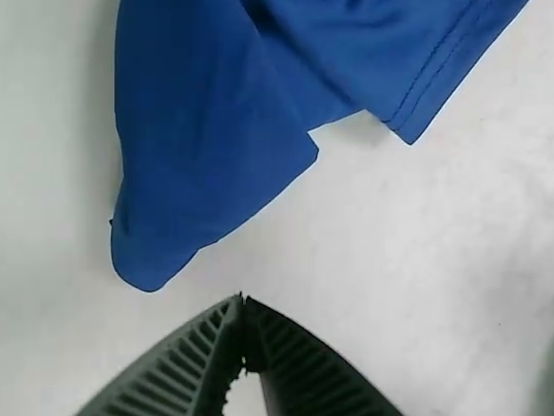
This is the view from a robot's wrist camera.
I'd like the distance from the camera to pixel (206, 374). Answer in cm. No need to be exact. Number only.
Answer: 10
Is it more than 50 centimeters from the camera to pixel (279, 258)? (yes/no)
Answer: No
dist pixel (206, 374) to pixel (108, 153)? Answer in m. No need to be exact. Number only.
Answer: 0.18
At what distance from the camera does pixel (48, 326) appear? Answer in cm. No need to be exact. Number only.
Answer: 26
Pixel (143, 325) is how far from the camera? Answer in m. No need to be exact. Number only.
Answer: 0.25
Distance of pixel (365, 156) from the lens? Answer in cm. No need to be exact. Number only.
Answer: 23
